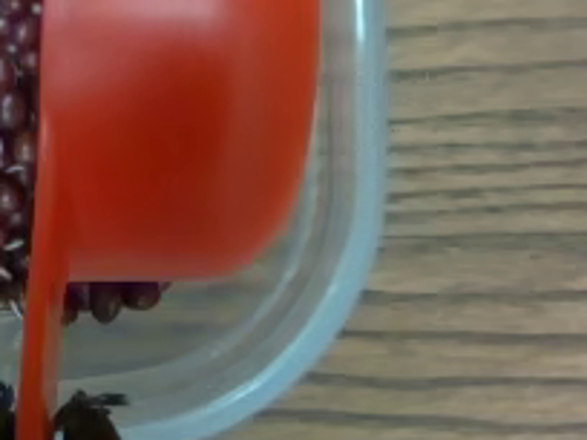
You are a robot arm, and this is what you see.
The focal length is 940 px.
How far from point (228, 297) is point (559, 277)? Use inches. Write numbers in words.

three inches

Estimate the camera's range to point (461, 257). Use inches. Write numbers in words.

nine inches

Report the depth value at point (427, 248). Use inches. Write numbers in words.

nine inches

